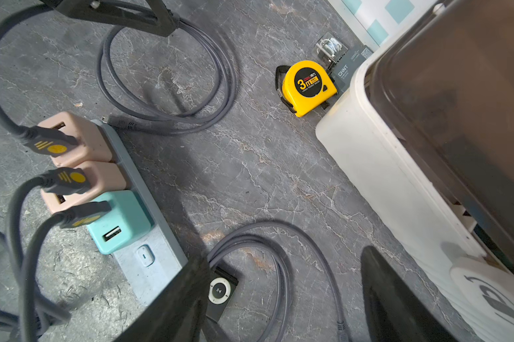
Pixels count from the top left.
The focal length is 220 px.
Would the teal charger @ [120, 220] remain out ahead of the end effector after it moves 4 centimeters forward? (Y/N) Y
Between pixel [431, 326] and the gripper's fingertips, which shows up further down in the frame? Pixel [431, 326]
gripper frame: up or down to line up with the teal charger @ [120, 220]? Down
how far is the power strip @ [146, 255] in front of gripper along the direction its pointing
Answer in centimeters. 7.8 centimeters
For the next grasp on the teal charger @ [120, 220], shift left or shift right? Left
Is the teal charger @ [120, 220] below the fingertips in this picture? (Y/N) N
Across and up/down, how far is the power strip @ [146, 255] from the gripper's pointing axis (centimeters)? Left by 12.6 centimeters; down by 8.9 centimeters
